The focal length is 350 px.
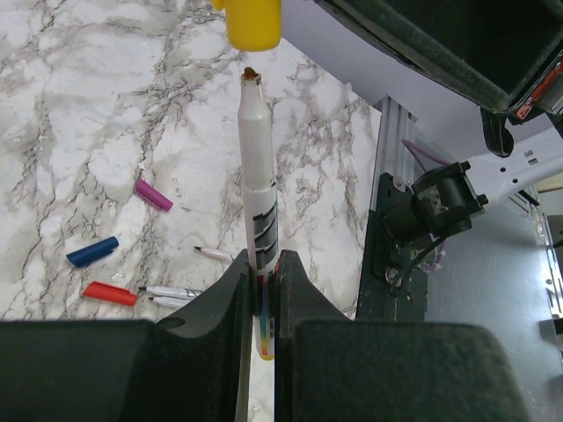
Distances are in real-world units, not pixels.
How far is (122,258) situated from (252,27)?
301 millimetres

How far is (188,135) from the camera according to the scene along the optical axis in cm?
41.4

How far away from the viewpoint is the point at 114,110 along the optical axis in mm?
376

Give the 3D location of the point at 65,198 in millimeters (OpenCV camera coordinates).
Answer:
(-202, -16, 314)

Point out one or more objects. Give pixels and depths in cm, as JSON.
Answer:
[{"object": "yellow cap", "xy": [252, 21], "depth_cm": 6.7}, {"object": "whitish pen", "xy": [257, 176], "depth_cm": 9.2}]

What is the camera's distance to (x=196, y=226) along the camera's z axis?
0.373 metres

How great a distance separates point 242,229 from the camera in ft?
1.318

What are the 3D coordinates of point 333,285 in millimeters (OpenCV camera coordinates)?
(63, 89, 442)

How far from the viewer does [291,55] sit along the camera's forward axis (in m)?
0.596

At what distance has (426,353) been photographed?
32mm

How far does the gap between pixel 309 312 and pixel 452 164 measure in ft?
1.351

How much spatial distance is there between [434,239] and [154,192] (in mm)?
412

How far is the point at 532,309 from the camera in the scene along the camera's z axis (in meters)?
0.684

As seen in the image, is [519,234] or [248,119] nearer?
[248,119]

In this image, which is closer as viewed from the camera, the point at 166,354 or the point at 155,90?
the point at 166,354

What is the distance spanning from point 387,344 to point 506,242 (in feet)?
2.773

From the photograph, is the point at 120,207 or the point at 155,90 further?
the point at 155,90

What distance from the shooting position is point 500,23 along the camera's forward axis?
0.084 m
